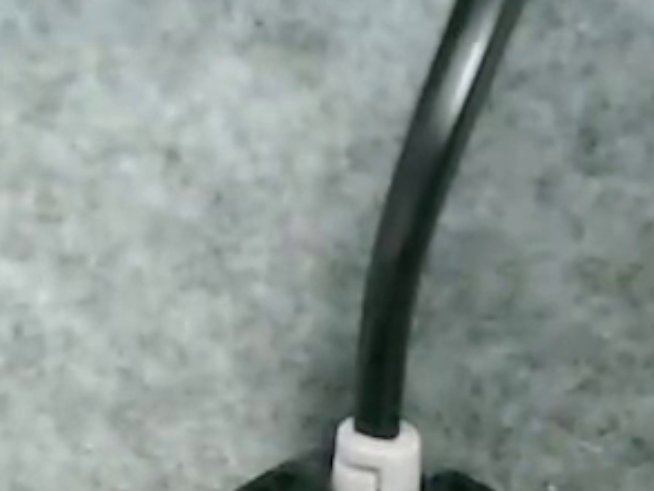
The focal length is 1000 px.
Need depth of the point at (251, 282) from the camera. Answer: Approx. 11.2 cm.
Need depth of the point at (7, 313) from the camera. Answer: Approx. 11.7 cm.
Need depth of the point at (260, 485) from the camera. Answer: Approx. 11.0 cm.
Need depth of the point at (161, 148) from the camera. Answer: Approx. 10.9 cm.
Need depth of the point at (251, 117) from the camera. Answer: Approx. 10.6 cm.
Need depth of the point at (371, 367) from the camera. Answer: Approx. 10.6 cm.
